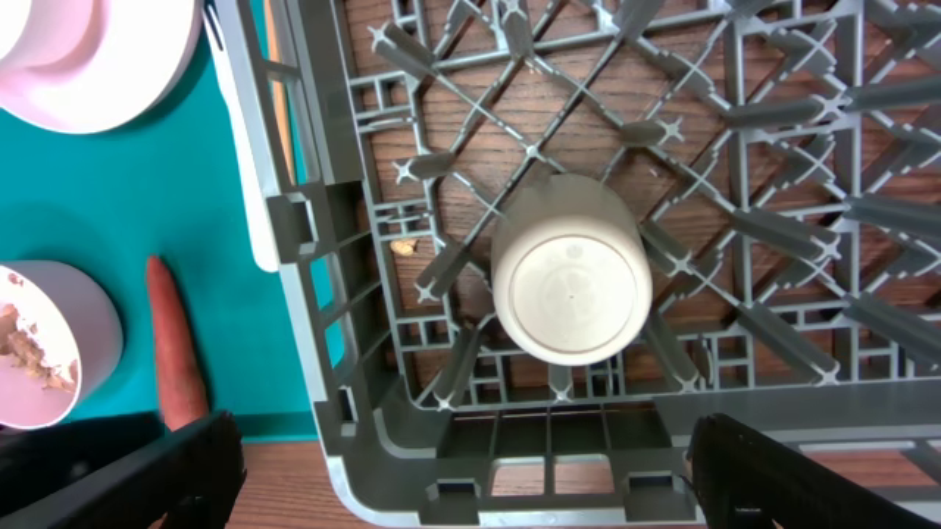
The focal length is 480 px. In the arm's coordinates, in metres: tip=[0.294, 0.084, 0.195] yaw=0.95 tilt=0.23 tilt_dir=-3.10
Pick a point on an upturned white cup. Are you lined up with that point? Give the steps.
Upturned white cup: pixel (571, 287)
Spot straight below the gripper: (499, 302)
Offset right in the picture ~ 0.026 m
Offset up in the picture ~ 0.007 m
Picture right, in the arm's axes = (cos(yaw), sin(yaw)) = (cos(0.95), sin(0.95)) = (0.582, 0.813)
Picture up, in the arm's axes = (-sin(yaw), cos(yaw)) = (-0.813, 0.582)
Move = offset right * picture right + offset up * picture up = 0.026 * (0.582, 0.813) + 0.007 * (-0.813, 0.582) = (0.009, 0.025) m
Target = tip + move = (0.294, 0.084) + (0.009, 0.025) = (0.303, 0.109) m
Distance to move = sqrt(0.009**2 + 0.025**2) = 0.027 m
Lined up (within 0.02 m)? 0.027 >= 0.02, so no
